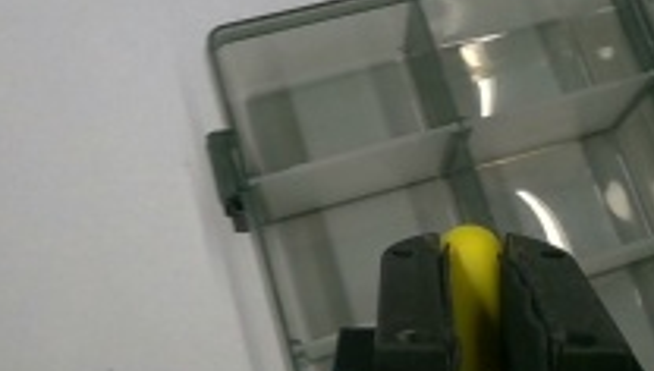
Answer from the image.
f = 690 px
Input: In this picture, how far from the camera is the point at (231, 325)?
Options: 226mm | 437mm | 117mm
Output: 226mm
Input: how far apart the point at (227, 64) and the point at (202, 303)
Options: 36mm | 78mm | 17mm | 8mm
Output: 78mm
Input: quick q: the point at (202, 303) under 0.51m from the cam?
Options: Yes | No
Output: Yes
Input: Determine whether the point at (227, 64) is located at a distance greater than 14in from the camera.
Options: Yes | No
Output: No
